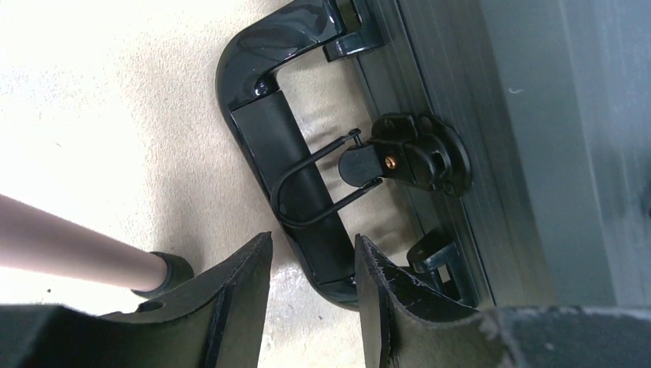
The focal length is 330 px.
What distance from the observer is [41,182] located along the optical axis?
0.127m

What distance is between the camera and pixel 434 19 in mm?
89

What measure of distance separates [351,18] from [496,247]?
3.71 inches

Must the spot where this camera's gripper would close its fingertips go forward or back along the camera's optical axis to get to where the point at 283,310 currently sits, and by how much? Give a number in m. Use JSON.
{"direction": "forward", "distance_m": 0.020}

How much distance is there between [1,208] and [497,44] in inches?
4.30

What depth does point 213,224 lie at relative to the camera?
151 mm

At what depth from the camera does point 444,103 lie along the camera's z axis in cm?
10.2

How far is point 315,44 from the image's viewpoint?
4.60 inches

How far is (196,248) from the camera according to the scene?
150mm

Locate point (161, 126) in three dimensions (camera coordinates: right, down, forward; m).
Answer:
(-0.071, -0.026, 0.138)

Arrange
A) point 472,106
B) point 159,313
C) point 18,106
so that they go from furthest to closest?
1. point 18,106
2. point 472,106
3. point 159,313

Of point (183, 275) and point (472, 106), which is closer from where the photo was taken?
point (472, 106)

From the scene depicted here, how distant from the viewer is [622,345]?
3.2cm

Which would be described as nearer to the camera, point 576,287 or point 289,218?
point 576,287

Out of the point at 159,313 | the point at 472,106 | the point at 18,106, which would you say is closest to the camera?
the point at 159,313

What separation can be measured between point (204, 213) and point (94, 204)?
4.3 centimetres

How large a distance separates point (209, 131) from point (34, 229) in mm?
83

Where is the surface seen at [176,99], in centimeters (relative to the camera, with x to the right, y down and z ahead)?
(-6.5, -3.7, 13.8)

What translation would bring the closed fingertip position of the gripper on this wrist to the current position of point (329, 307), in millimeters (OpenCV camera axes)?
(7, 41, 29)

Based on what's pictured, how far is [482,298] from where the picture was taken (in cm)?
14.1

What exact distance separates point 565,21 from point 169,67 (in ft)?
0.443

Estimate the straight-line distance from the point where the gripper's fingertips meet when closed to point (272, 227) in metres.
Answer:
0.023

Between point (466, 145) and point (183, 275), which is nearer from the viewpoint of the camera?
point (466, 145)

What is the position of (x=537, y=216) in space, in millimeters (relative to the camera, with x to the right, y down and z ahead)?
(57, 8, 90)

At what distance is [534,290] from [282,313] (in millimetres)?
115

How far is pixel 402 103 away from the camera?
0.124 meters

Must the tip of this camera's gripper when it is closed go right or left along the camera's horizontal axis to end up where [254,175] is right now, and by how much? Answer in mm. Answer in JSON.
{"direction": "left", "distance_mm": 27}
